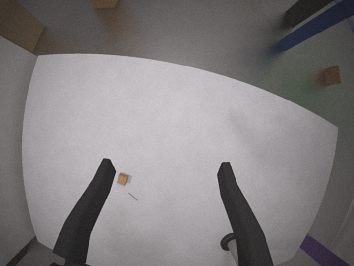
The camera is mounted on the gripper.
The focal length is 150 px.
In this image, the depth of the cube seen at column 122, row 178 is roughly 38.6 cm.
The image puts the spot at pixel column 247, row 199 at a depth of 45.4 cm.
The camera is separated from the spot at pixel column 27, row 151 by 37.0 cm.
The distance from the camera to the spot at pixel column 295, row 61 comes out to 110.7 cm.
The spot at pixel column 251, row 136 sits 44.2 cm from the camera.
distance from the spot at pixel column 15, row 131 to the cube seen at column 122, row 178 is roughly 51.4 cm
